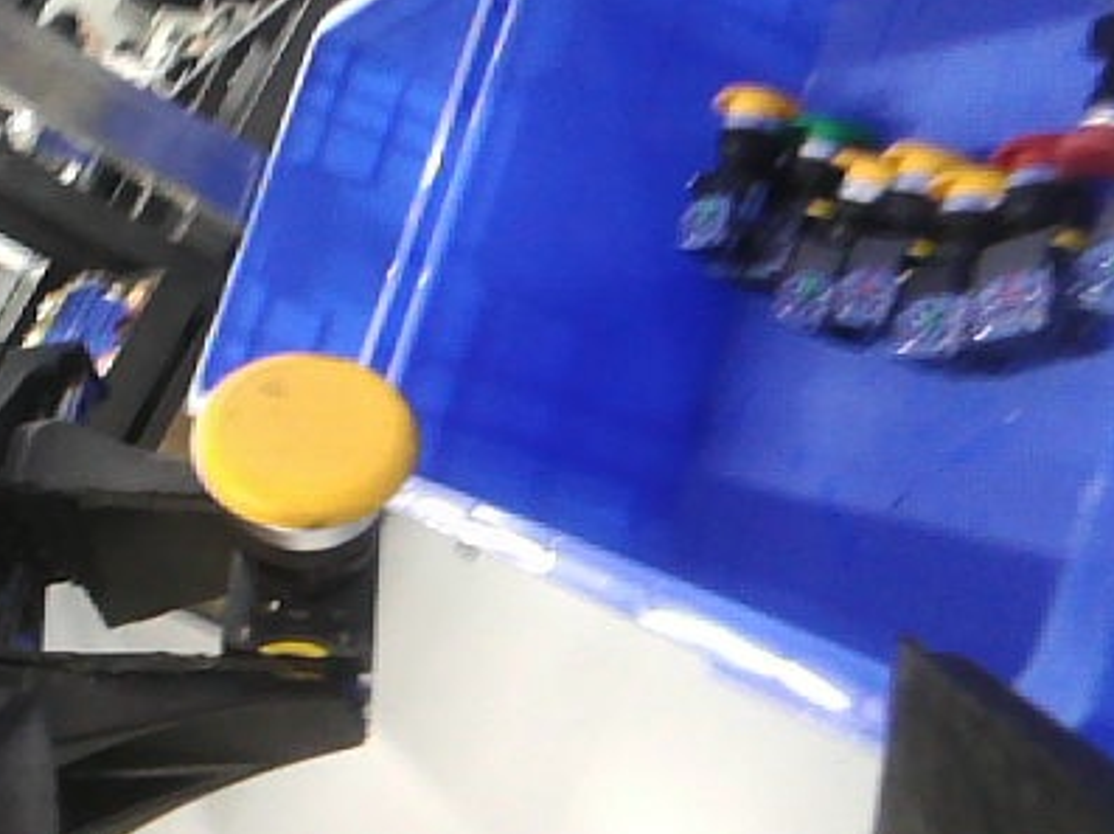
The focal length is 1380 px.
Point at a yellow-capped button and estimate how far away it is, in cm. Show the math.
Pixel: (301, 439)
Endpoints: (195, 442), (416, 442)
Span in the image = 416 - 195 = 221 px
Actual span ~ 3.8 cm
Distance from the camera = focal length * actual span / span in the image = 1380 * 3.8 / 221 = 23.7 cm
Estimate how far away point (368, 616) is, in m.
0.259
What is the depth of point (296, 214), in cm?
109.9
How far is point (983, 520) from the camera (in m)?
0.499
